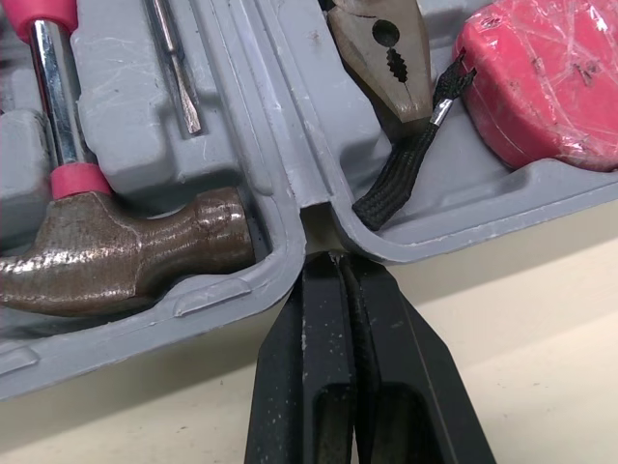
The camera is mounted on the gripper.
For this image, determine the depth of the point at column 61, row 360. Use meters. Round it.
0.07 m

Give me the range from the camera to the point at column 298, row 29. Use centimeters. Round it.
10 cm

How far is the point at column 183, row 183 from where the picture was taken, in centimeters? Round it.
9 cm

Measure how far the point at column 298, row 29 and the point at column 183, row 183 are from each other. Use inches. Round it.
2 in

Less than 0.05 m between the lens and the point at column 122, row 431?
No

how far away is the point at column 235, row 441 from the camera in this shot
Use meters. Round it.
0.09 m

